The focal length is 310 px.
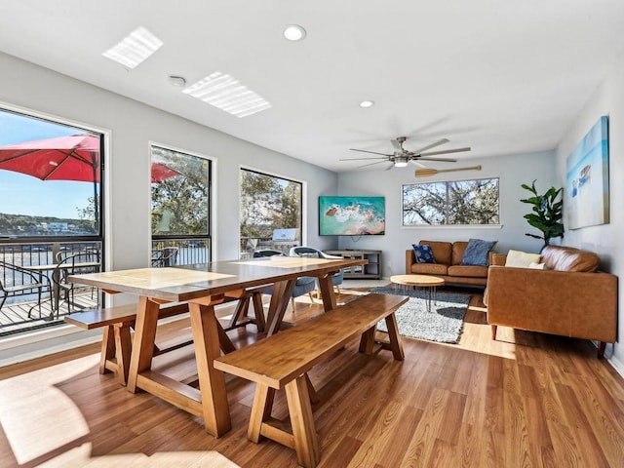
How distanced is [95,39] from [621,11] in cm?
353

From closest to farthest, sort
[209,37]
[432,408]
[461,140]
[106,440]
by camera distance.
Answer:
[106,440], [432,408], [209,37], [461,140]

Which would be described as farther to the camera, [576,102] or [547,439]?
[576,102]

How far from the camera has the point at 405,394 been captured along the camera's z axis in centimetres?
203

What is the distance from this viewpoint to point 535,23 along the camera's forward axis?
2.11 m

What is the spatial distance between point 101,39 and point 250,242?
10.6 ft

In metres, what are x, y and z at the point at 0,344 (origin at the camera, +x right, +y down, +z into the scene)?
(-2.43, 0.86, 2.45)

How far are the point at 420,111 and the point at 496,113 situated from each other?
3.03 ft

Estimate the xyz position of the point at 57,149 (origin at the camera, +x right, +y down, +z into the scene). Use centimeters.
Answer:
(-237, -78, 292)

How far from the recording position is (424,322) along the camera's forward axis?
3594 millimetres

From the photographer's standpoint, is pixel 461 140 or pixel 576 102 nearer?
pixel 576 102

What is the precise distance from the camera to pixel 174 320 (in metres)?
3.65

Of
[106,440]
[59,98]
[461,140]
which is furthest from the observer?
[461,140]

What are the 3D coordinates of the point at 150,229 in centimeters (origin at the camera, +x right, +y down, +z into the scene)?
(-180, -5, 352)

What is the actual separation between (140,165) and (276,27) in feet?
7.05

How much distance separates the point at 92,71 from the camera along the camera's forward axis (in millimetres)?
2721

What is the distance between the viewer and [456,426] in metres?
1.69

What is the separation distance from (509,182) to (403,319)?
380 centimetres

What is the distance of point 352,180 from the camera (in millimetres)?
7242

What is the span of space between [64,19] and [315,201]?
4918mm

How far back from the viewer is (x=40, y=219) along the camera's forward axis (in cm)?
280

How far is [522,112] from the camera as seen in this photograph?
3.69m

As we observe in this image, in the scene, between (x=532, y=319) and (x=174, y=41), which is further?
(x=532, y=319)
